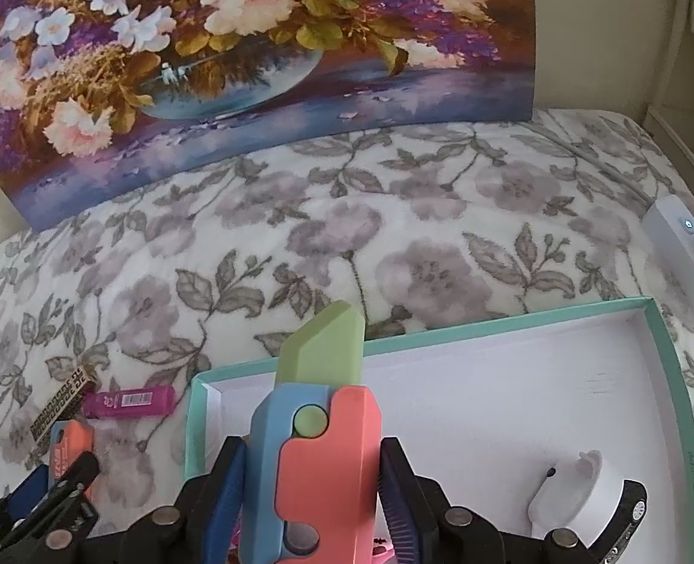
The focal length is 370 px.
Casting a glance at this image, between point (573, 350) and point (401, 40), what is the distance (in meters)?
0.28

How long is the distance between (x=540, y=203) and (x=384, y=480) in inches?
10.12

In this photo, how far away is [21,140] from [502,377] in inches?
19.46

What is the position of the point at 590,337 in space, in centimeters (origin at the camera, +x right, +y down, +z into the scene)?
(15.9, 2.8, 20.2)

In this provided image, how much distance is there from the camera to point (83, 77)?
0.24 meters

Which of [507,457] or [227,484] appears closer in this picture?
[227,484]

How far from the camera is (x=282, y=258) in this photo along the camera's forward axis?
26.4 centimetres

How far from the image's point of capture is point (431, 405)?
0.635 feet

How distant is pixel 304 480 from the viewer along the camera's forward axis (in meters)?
0.10

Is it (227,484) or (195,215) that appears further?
(195,215)

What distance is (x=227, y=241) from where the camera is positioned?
282mm

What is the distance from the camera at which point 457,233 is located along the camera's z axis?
0.846 feet

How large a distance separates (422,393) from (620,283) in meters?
0.18

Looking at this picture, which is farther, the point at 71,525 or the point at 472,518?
the point at 71,525

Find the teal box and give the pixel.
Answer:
(668, 406)

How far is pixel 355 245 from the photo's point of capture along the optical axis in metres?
0.26

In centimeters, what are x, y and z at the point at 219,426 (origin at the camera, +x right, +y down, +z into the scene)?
(-7.5, 8.5, 19.9)

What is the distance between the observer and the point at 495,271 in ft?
0.79
